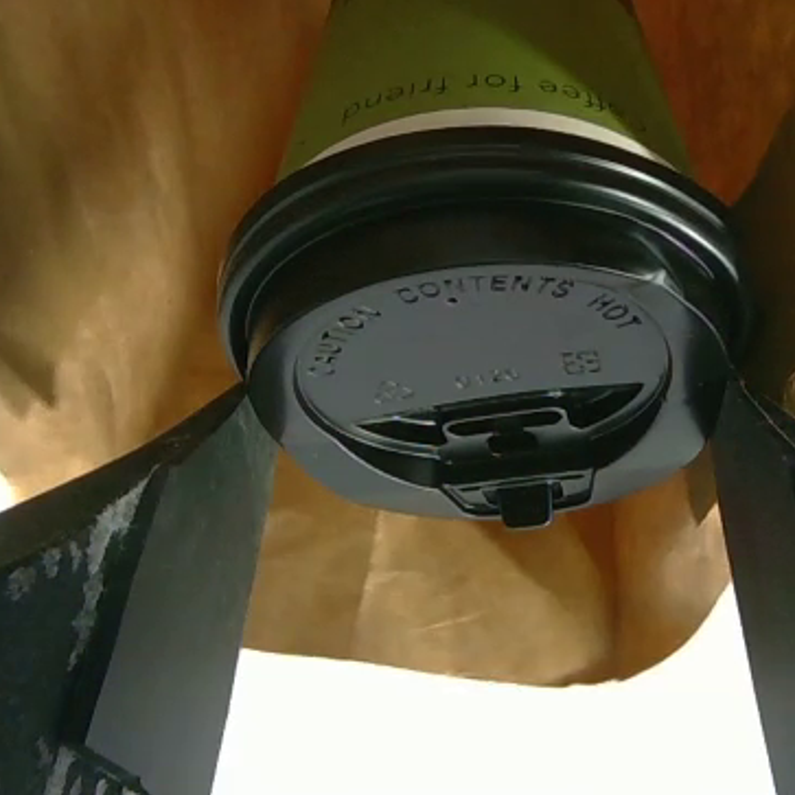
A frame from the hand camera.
Before I do anything, I need to know how wide the black lid seen at (x=482, y=320) is. No need to be exact. Answer in a sentence. -> For the black lid seen at (x=482, y=320), the width is 7 cm.
